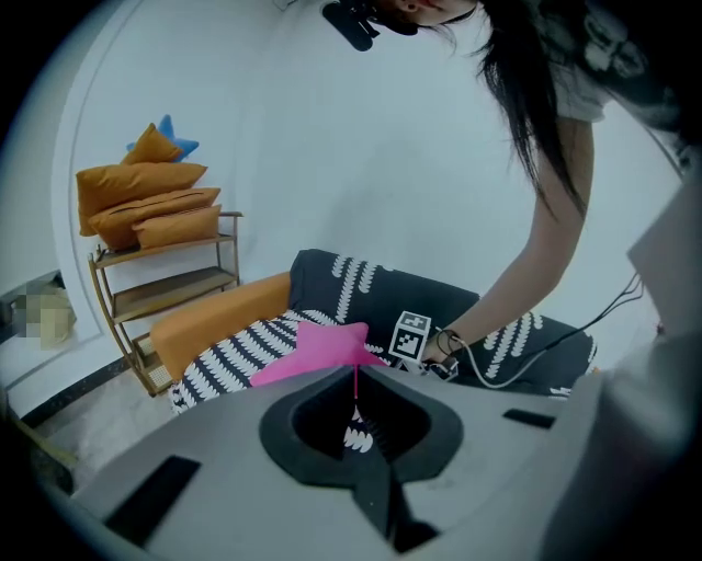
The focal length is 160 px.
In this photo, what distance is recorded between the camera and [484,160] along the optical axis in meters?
0.42

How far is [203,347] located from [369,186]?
0.81m

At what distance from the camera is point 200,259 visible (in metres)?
0.78

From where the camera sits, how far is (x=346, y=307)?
2.201 feet

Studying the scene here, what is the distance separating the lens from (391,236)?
2.079 ft

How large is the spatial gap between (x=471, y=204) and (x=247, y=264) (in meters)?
1.26

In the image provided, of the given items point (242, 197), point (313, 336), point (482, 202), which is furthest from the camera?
point (242, 197)

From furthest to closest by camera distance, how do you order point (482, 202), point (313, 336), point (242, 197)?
1. point (242, 197)
2. point (482, 202)
3. point (313, 336)

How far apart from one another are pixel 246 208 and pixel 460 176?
3.728ft

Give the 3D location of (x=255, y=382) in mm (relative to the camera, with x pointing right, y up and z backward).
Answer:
(-213, -221, -300)

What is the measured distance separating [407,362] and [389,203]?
56.1 centimetres

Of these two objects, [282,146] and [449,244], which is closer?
[449,244]

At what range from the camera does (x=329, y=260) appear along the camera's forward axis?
69.9 cm

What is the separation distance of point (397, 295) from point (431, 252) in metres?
0.21

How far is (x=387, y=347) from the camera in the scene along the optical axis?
23.52 inches

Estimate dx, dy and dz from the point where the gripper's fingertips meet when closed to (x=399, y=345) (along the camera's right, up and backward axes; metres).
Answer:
(0.083, -0.066, -0.186)

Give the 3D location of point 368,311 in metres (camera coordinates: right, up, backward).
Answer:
(0.063, -0.114, -0.642)

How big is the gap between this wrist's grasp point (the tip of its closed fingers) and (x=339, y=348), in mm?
277

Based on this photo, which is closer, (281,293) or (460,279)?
(460,279)

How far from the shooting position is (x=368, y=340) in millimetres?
632

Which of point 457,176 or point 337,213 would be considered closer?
point 457,176

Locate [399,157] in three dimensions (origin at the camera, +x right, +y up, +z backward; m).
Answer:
(0.184, 0.486, -0.534)

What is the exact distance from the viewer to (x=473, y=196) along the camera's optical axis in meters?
0.48

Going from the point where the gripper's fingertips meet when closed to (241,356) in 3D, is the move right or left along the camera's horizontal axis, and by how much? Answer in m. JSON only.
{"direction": "left", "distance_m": 0.344}

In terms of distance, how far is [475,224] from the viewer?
50.5cm

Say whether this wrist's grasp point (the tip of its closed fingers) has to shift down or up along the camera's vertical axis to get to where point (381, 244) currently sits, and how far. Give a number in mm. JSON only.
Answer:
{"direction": "up", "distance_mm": 208}

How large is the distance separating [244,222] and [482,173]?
4.136 ft
